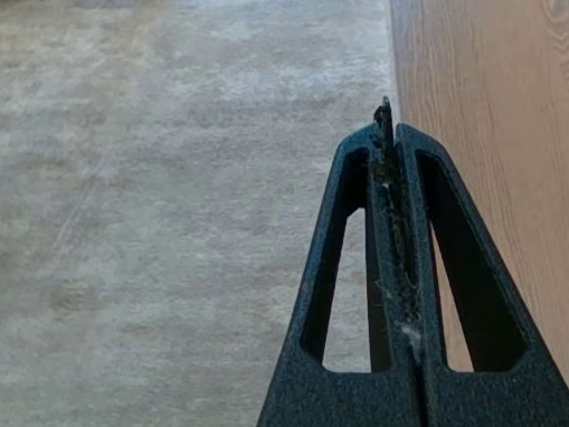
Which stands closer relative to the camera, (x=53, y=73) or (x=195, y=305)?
(x=195, y=305)

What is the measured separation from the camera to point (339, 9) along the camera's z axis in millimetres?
1280

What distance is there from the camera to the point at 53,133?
1.131 meters

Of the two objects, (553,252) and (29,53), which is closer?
(553,252)

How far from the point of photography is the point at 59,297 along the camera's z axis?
3.088 feet

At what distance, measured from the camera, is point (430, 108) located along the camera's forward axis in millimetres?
1102

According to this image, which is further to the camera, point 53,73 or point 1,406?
point 53,73

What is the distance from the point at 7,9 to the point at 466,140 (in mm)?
883

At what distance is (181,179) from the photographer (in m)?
1.050

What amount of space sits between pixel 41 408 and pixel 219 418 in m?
0.208

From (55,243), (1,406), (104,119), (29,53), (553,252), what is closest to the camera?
(1,406)

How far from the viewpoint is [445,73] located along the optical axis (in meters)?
1.152

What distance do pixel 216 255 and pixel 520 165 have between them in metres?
0.448

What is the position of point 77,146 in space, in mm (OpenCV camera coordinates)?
(-312, -101, 1109)

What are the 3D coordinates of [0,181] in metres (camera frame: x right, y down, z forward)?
(-0.413, -0.047, 1.075)

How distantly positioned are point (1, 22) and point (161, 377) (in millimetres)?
804

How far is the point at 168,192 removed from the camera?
3.401 feet

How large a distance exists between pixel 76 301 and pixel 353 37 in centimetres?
63.4

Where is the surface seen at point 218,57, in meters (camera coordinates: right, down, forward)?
(-0.110, -0.263, 1.218)

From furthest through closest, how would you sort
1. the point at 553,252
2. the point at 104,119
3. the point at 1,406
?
1. the point at 104,119
2. the point at 553,252
3. the point at 1,406

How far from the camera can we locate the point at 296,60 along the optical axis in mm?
1195

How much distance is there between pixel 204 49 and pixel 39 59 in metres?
0.282

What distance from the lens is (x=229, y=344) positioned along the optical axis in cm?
87.8
